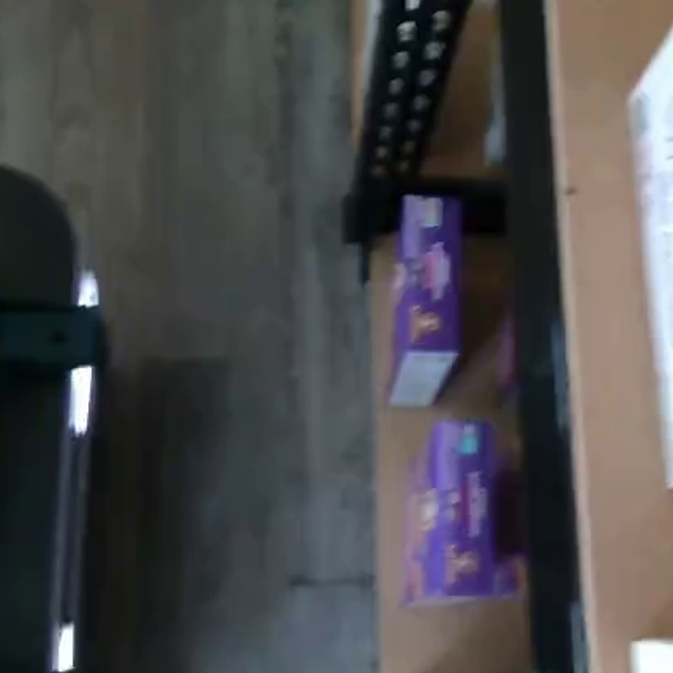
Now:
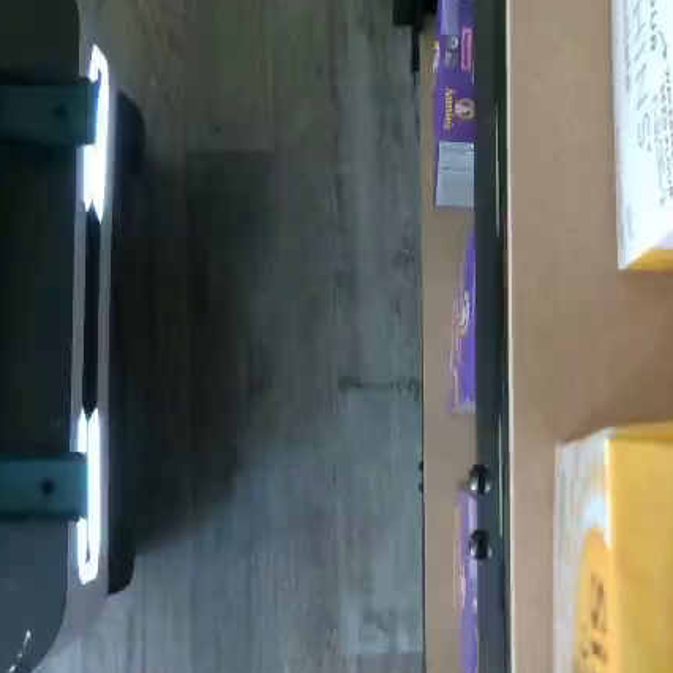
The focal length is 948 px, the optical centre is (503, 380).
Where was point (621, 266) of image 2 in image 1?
[672, 484]
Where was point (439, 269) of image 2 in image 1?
[392, 465]
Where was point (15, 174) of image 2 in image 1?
[7, 392]
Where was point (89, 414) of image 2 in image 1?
[63, 629]
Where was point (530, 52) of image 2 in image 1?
[586, 315]
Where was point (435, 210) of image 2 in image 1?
[388, 409]
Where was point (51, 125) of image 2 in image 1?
[50, 349]
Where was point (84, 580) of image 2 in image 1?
out of view
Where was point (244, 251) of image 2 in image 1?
[195, 454]
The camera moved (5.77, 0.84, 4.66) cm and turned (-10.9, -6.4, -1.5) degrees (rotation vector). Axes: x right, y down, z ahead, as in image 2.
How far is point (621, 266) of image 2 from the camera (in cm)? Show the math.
Match in image 1: (672, 484)
Lens distortion: small
Without the rotation = (672, 484) rotated by (10.9, 6.4, 1.5) degrees = (783, 309)
Disparity in x = 783 - 621 = 162 px
Pixels from centre = 783 - 503 = 280 px
Depth = (focal length * move right - pixels from centre * move ahead) / disparity = (948 * 5.77 - 280 * 4.66) / 162 = (5469.96 - 1304.8) / 162 = 4165.16 / 162 = 25.7 cm
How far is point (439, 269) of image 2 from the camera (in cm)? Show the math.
Match in image 1: (392, 465)
Lens distortion: small
Without the rotation = (392, 465) rotated by (10.9, 6.4, 1.5) degrees = (499, 282)
Disparity in x = 499 - 439 = 60 px
Pixels from centre = 499 - 503 = -4 px
Depth = (focal length * move right - pixels from centre * move ahead) / disparity = (948 * 5.77 - (-4) * 4.66) / 60 = (5469.96 - (-18.64)) / 60 = 5488.6 / 60 = 91.5 cm
